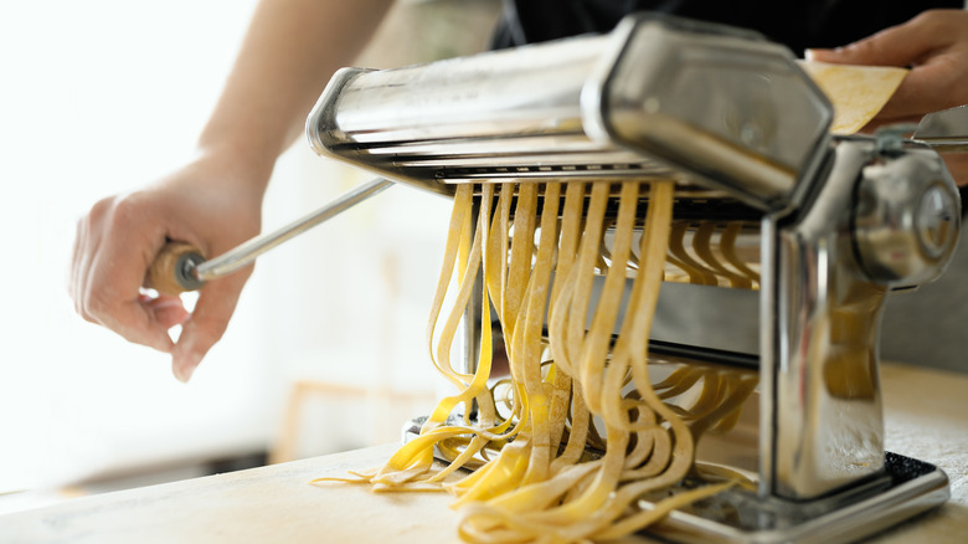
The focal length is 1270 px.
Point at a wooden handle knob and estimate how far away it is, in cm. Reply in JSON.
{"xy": [175, 268], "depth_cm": 60.7}
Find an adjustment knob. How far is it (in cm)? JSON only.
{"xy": [906, 217], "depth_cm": 45.6}
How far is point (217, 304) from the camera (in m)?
0.65
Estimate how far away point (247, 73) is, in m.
0.69
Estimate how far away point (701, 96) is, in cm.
41.9
